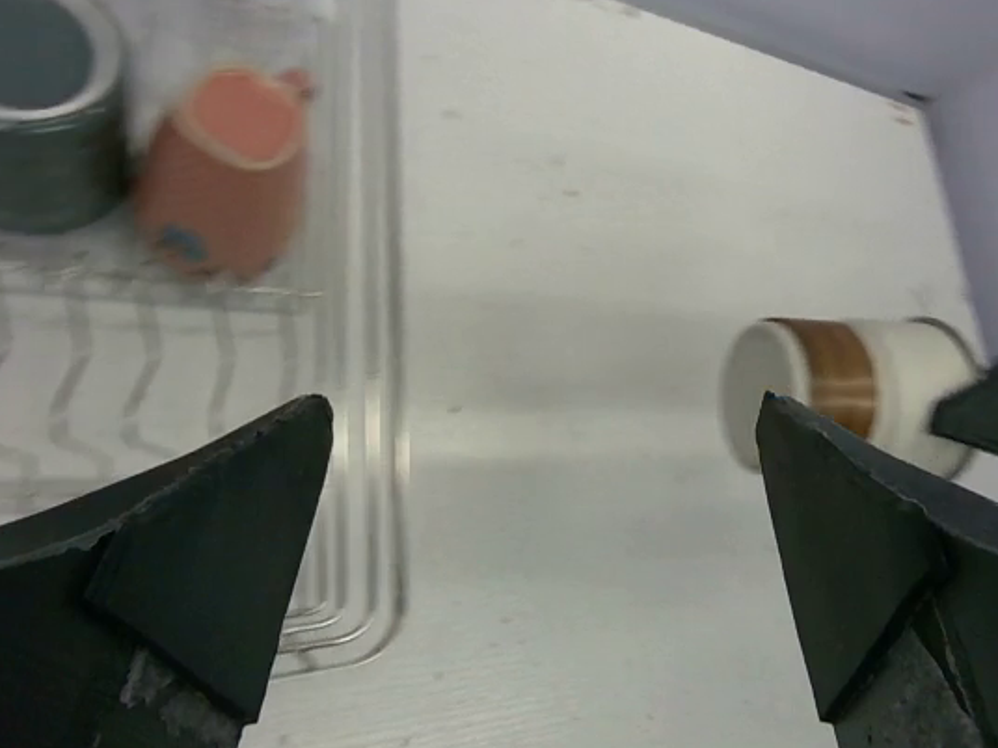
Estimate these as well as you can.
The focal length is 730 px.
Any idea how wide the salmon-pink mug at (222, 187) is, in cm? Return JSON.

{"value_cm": 6.8}

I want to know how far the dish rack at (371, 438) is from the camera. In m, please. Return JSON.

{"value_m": 0.434}

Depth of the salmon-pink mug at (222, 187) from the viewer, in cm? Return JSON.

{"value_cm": 31.1}

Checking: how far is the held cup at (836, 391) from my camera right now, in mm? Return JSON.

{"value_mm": 282}

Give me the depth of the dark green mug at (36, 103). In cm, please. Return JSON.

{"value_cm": 28.9}

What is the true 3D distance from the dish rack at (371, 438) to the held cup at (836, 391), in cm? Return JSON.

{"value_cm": 27.4}

